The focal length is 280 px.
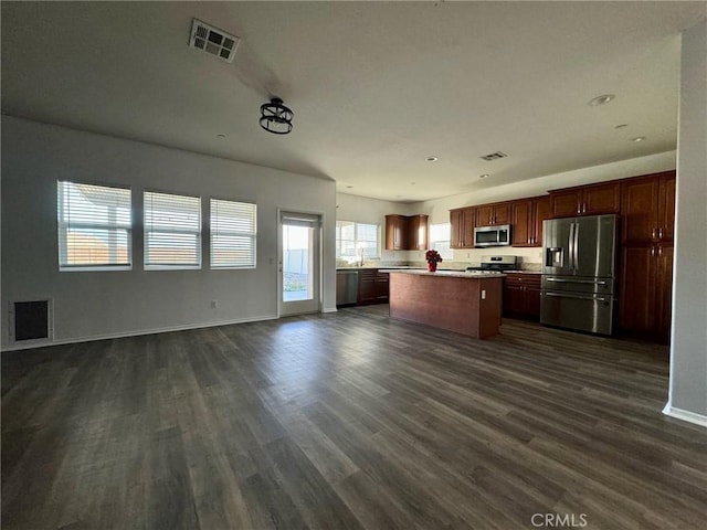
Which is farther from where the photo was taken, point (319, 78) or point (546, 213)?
point (546, 213)

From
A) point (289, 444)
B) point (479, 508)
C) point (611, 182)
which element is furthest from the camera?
point (611, 182)

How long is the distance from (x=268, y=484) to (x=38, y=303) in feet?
13.9

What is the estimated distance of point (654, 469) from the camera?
5.24 ft

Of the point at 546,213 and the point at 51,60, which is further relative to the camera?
the point at 546,213

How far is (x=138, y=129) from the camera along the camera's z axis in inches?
148

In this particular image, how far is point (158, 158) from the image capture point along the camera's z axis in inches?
170

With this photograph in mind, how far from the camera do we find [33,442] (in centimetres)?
179

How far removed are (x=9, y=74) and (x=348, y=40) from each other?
316 centimetres

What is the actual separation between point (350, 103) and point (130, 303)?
13.6 ft

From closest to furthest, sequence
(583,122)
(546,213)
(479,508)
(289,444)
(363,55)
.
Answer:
1. (479,508)
2. (289,444)
3. (363,55)
4. (583,122)
5. (546,213)

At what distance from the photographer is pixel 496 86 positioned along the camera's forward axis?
271cm

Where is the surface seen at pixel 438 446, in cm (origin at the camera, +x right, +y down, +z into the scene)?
(53, 115, 179)

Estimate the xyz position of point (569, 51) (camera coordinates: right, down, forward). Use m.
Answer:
(1.70, -1.69, 2.23)

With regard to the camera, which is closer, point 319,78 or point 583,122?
point 319,78

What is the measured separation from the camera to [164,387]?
259 cm

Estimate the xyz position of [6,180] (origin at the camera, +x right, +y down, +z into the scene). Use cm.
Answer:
(-422, -103, 344)

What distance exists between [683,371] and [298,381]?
3068 millimetres

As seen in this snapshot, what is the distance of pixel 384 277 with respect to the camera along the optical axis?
24.9ft

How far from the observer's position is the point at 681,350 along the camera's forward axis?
2131mm

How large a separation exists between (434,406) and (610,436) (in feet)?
3.72

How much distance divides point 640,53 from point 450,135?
71.7 inches

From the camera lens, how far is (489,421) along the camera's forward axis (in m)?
2.07
